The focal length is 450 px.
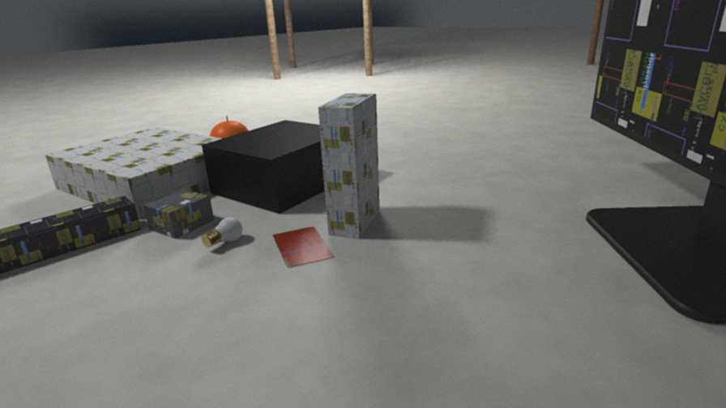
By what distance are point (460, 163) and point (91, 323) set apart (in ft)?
1.939

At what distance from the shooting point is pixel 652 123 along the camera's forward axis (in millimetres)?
550

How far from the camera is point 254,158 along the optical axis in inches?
23.91

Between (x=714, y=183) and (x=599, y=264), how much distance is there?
144 mm

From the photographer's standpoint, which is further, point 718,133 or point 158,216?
point 158,216

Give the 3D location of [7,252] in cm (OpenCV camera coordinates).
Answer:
(-39.5, 5.4, 50.0)

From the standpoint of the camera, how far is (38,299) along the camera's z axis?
0.452 metres

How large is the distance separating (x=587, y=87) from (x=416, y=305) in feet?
4.133

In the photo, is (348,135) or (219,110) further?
(219,110)

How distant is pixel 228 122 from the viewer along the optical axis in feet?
2.737

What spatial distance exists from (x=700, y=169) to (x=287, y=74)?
1762 millimetres

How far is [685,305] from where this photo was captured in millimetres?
387

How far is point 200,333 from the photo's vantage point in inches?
15.54

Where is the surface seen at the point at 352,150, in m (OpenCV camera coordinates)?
(-0.012, -0.059, 0.500)

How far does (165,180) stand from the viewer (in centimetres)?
64.5

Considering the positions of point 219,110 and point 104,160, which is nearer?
point 104,160

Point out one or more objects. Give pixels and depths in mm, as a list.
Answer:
- bulb [223,232]: 530 mm
- box [267,165]: 597 mm
- card [301,247]: 529 mm

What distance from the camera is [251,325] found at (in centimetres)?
40.1
